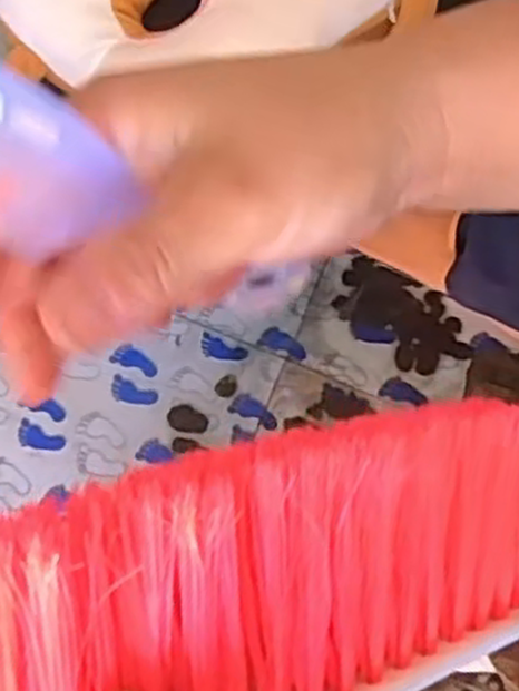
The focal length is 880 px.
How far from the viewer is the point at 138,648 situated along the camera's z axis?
17.2cm

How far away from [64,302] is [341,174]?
7.0cm

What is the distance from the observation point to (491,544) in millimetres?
247

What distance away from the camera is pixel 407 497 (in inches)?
8.54

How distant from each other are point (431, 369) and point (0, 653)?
58.1cm

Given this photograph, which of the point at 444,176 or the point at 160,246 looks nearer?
the point at 160,246

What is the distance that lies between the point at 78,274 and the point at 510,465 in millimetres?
136

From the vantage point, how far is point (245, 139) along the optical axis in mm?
192

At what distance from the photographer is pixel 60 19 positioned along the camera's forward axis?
64.0cm

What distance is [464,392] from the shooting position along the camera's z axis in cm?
69.8

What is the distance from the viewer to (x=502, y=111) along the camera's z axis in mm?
221

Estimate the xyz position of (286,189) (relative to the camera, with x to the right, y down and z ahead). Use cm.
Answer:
(0.6, -3.5, 19.4)

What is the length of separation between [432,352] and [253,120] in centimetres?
53.3

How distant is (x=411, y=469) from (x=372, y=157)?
0.07 meters

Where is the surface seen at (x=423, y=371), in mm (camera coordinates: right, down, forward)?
(126, 19, 701)

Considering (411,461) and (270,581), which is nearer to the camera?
(270,581)

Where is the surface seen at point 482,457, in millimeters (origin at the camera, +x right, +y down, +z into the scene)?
(58, 29, 241)

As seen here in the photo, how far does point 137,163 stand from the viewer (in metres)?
0.21

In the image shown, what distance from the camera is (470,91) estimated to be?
216mm

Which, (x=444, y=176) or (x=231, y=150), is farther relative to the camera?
(x=444, y=176)

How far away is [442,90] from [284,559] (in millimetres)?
116
